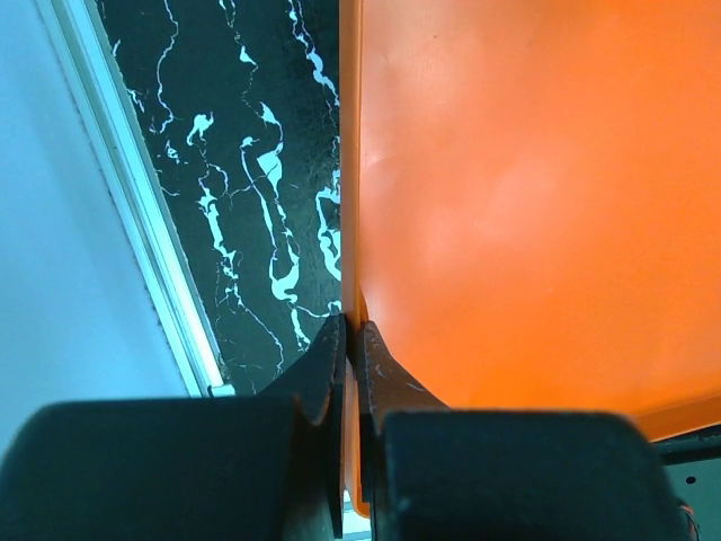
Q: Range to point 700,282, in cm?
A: Maybe 20.9 centimetres.
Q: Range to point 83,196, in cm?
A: Maybe 29.5 centimetres.
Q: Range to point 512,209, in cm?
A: Maybe 16.9 centimetres.
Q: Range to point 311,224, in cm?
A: Maybe 27.4 centimetres.
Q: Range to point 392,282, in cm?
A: Maybe 16.6 centimetres.
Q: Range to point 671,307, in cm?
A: Maybe 21.2 centimetres.
